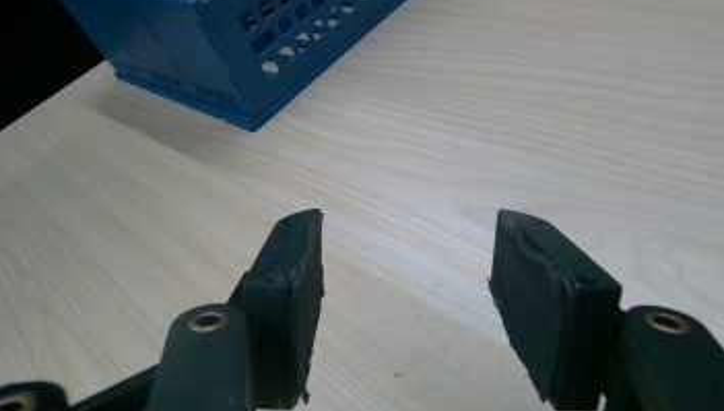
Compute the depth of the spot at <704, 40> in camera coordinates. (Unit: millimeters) 257
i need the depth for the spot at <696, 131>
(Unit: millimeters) 216
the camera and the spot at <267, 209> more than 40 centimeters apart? no
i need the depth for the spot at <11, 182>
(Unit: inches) 15.2
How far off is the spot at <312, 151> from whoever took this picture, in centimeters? 29.3
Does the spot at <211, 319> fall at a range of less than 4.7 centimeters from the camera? no
